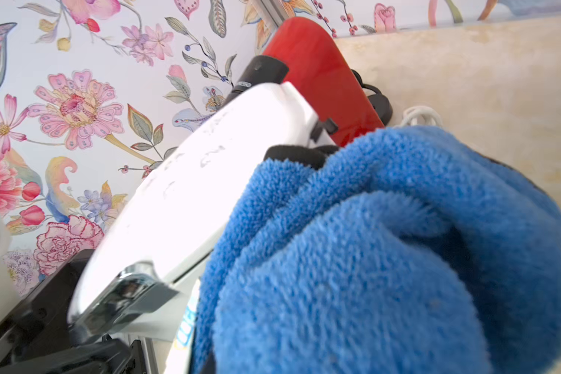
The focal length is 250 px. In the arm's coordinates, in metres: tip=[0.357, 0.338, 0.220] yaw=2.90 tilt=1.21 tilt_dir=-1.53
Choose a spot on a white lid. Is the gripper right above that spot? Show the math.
White lid: pixel (189, 197)
Where the gripper would land: (410, 373)
Gap right in the image ≈ -0.031 m
Gap up in the image ≈ 0.057 m
Image right, in the arm's axes = (cos(yaw), sin(yaw)) = (cos(2.90), sin(2.90)) = (-0.971, 0.239)
Image up, in the arm's axes = (-sin(yaw), cos(yaw)) = (-0.239, -0.971)
Move = gap right · image right + gap up · image up = -0.031 · (-0.971, 0.239) + 0.057 · (-0.239, -0.971) = (0.016, -0.063) m
New position = tip + move = (0.357, 0.338) + (0.016, -0.063) = (0.373, 0.275) m
Length of the move = √(0.016² + (-0.063)²) = 0.065 m
Lined up (within 0.02 m)? 0.065 ≥ 0.02, so no
